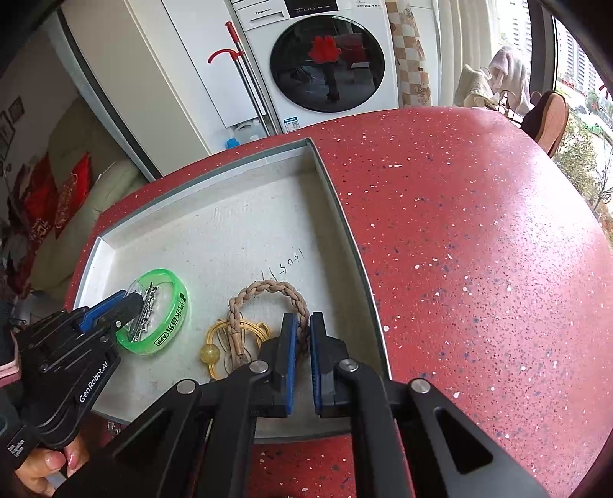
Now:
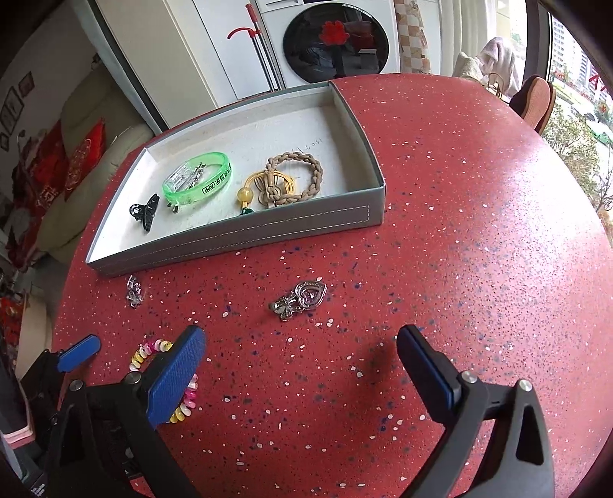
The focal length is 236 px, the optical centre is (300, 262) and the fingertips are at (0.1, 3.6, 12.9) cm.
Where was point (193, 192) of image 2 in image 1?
[144, 345]
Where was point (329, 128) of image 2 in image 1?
[313, 228]
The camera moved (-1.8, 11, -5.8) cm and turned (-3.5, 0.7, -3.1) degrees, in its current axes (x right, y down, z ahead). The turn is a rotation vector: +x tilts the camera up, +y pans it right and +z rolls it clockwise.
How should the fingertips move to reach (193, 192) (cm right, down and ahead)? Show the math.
In image 1: (144, 345)
Lens distortion: too large to triangulate
Depth ≈ 18.7 cm
Right of the camera ≈ -9.4 cm
Down from the camera ≈ -6.2 cm
Offset = (right, down, depth) − fingertips = (-9.4, -6.2, 18.7) − (0.1, 3.6, 12.9) = (-9.5, -9.8, 5.8) cm
Would closing now pinch that exact spot? no
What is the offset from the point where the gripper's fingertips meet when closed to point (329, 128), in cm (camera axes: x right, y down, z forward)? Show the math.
In image 1: (313, 228)
Lens distortion: too large to triangulate
Depth ≈ 22.4 cm
Right of the camera ≈ 3.1 cm
Down from the camera ≈ -14.3 cm
Offset = (right, down, depth) − fingertips = (3.1, -14.3, 22.4) − (0.1, 3.6, 12.9) = (3.0, -17.9, 9.5) cm
Would closing now pinch that exact spot? no
